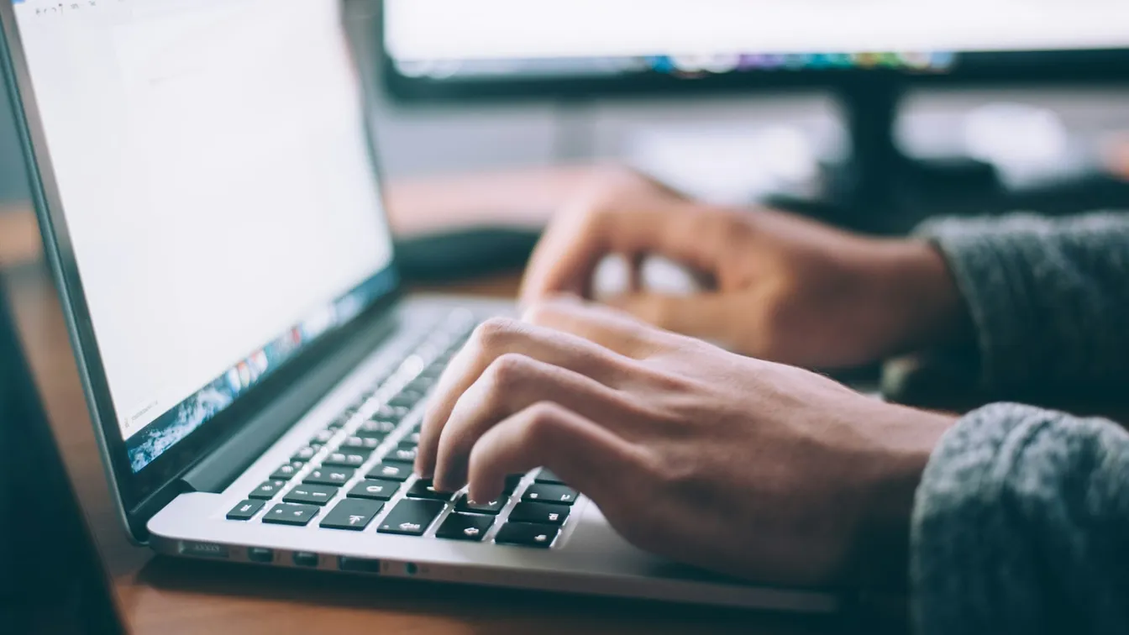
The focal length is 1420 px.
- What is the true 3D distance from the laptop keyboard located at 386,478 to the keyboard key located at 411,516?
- 2.5 centimeters.
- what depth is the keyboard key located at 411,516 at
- 41.1 centimeters.
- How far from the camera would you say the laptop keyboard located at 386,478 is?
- 43.1 centimeters.
